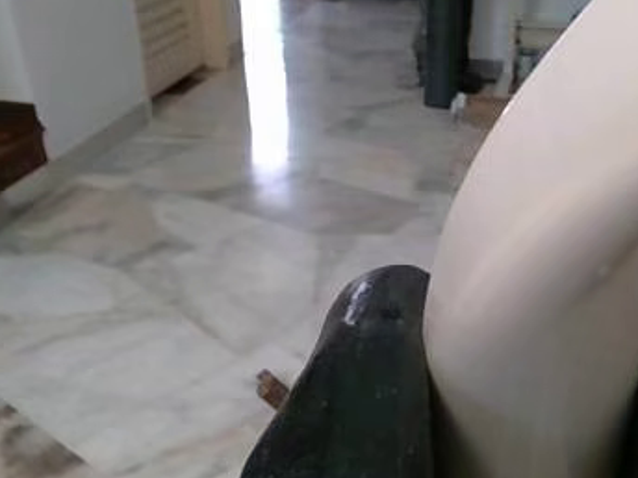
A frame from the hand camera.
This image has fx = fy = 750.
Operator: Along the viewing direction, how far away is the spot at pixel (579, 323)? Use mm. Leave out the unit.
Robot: 59
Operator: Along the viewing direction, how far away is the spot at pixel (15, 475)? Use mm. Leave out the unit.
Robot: 1163
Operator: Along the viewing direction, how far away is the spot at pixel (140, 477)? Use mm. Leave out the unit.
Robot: 1145
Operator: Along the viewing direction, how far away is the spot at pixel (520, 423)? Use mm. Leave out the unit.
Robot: 66
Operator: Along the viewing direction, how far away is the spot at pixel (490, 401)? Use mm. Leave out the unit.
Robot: 66
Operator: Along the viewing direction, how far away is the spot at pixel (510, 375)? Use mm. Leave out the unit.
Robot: 63
